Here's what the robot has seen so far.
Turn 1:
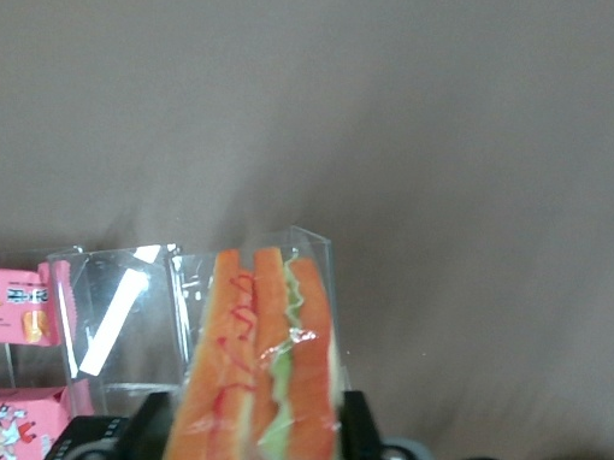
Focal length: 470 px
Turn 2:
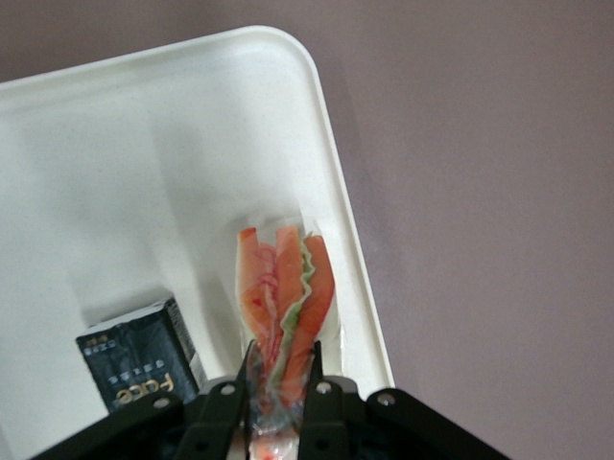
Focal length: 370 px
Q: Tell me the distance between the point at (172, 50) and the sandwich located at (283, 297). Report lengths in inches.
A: 6.3
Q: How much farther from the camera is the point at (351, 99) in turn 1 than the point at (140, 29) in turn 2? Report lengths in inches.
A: 6.1
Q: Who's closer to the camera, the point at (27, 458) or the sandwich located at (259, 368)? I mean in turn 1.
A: sandwich located at (259, 368)
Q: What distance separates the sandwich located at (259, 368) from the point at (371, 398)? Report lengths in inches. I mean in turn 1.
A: 10.6
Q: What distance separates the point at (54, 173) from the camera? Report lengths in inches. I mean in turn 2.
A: 8.7
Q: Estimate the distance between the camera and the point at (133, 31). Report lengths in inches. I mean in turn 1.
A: 13.9
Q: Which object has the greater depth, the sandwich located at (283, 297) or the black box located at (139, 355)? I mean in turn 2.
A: black box
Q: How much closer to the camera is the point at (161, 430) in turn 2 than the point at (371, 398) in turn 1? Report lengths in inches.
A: 11.4
